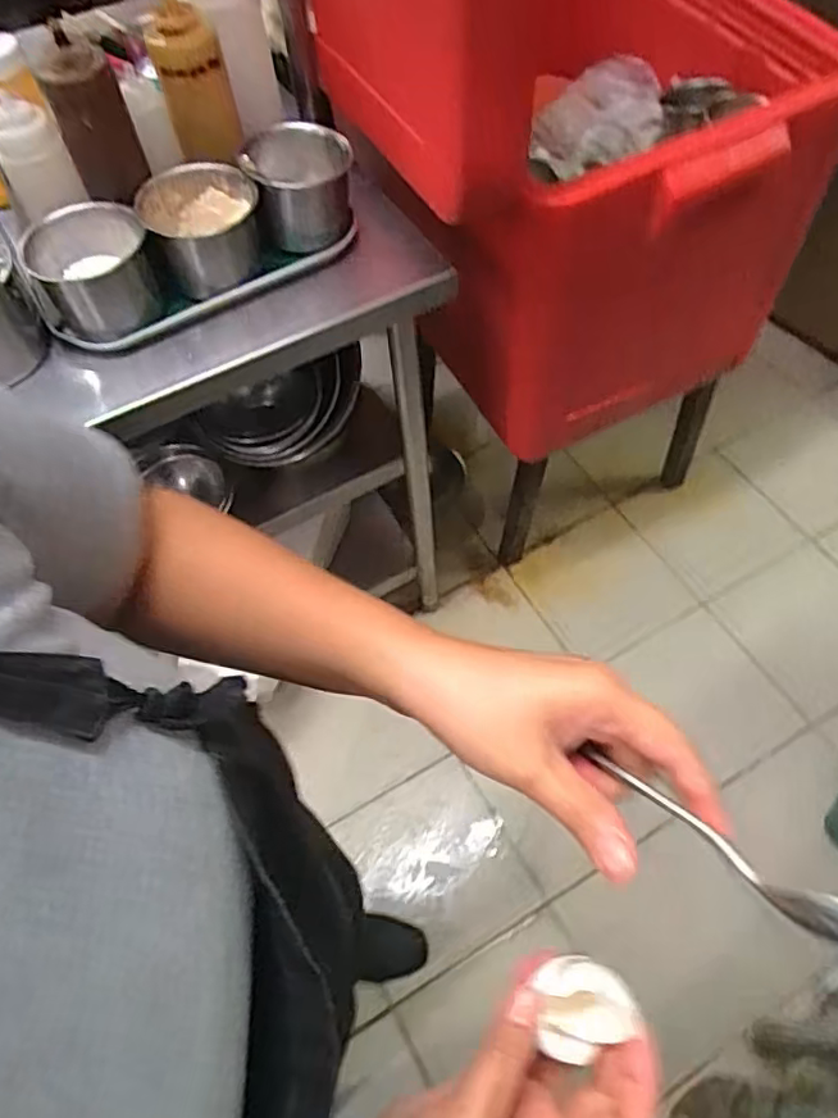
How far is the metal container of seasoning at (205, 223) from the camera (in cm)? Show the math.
Edge pixels: (197, 162), (197, 301)
Real size ≈ 14.7 cm
Size in the image = 301 − 162 = 139 px
Focal length ≈ 720 px
Depth = focal length × real size ÷ size in the image = 720 × 14.7 ÷ 139 = 76.1 cm
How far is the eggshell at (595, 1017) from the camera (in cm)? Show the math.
Edge pixels: (536, 1025), (645, 1025)
Real size ≈ 5.2 cm
Size in the image = 645 − 536 = 109 px
Depth = focal length × real size ÷ size in the image = 720 × 5.2 ÷ 109 = 34.3 cm
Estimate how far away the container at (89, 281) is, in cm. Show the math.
Edge pixels: (65, 207), (116, 341)
Real size ≈ 14.8 cm
Size in the image = √((116 − 65)² + (341 − 207)²) = 143 px
Depth = focal length × real size ÷ size in the image = 720 × 14.8 ÷ 143 = 74.5 cm
